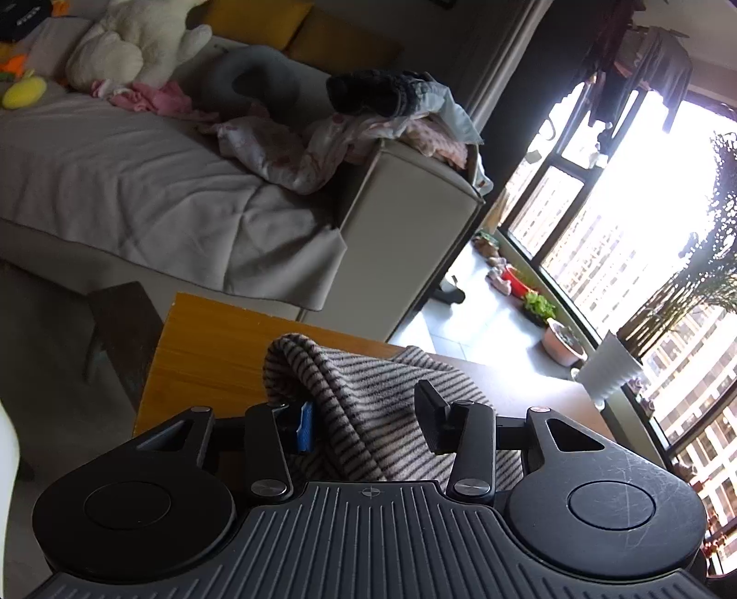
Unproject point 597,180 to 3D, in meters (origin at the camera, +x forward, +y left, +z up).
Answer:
(2.306, -1.935, 1.052)

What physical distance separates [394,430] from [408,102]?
588 millimetres

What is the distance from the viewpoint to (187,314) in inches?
9.44

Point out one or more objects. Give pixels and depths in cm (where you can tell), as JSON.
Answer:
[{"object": "sofa", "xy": [138, 184], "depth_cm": 52.3}, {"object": "orange wooden bench", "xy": [207, 350], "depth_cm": 22.6}, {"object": "striped garment", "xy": [368, 392], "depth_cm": 14.4}, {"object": "white plush toy", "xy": [138, 41]}]

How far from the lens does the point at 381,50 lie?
3.477ft

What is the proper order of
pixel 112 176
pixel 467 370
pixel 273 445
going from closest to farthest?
pixel 273 445 → pixel 467 370 → pixel 112 176

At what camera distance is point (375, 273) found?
0.72m

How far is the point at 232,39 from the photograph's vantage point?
0.89 meters

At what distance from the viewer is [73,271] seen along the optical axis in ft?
1.97

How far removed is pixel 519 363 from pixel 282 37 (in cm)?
186.5

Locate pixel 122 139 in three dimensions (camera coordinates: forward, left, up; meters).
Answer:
(0.558, 0.549, 0.369)

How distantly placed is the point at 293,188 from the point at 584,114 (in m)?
3.16

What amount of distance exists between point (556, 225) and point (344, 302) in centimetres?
268.9

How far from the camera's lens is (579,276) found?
2.41 metres

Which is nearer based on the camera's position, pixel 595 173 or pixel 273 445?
pixel 273 445

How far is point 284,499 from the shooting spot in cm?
6.1

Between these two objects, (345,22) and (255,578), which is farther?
(345,22)

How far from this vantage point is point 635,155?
196.3 centimetres
